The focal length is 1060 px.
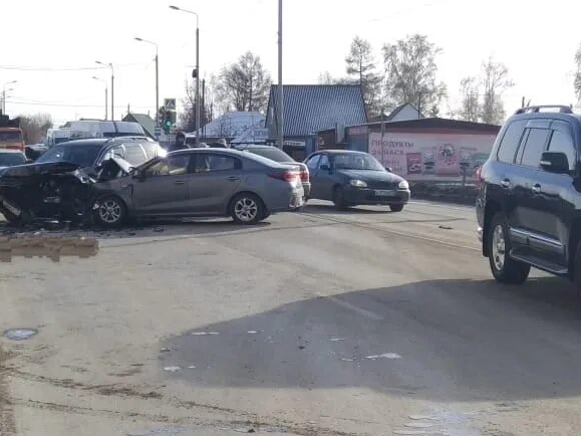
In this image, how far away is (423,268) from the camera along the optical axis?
13.3 m

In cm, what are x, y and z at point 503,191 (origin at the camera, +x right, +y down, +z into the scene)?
(232, -29, 1177)

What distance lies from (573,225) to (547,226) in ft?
2.11

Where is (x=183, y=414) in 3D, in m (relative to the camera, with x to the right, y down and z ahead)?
(-0.66, 1.21, 6.54)

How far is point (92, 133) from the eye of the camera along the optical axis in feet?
136

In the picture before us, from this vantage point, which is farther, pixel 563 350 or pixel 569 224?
pixel 569 224

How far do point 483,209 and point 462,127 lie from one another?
1443 inches

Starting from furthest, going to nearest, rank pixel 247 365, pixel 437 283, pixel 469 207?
pixel 469 207 > pixel 437 283 > pixel 247 365

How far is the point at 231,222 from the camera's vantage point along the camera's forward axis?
20399mm

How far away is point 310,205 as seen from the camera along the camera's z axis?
27.0m

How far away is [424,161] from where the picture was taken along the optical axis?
47778mm

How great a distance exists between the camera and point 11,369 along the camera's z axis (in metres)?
7.76

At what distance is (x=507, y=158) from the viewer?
12008 mm

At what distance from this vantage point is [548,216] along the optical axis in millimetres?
10453

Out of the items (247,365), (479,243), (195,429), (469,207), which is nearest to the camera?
(195,429)

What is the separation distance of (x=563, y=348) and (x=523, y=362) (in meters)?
0.63

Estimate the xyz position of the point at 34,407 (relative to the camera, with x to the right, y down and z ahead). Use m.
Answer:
(-1.63, 1.21, 6.68)

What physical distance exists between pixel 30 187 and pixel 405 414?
14358 mm

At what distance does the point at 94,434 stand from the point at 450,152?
142 ft

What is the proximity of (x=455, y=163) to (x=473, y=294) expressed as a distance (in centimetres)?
3797

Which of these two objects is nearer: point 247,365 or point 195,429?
point 195,429

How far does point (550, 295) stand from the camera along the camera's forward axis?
11.1 meters

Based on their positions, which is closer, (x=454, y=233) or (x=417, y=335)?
(x=417, y=335)
